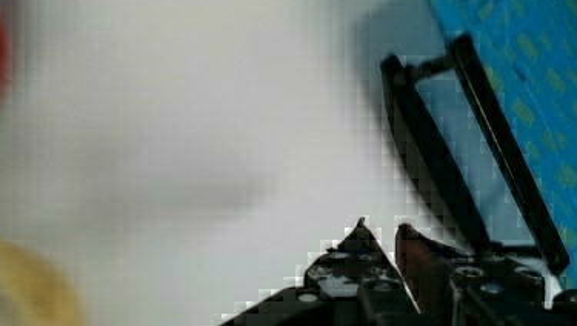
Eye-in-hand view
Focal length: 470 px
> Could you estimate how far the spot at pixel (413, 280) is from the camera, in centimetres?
15.9 cm
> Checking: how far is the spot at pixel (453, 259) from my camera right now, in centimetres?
13.7 cm
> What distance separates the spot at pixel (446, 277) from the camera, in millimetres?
129 mm
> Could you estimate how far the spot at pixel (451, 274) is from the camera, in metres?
0.127 m
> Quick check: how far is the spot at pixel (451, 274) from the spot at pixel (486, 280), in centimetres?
0.9 cm
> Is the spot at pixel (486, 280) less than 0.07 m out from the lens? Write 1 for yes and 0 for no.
0
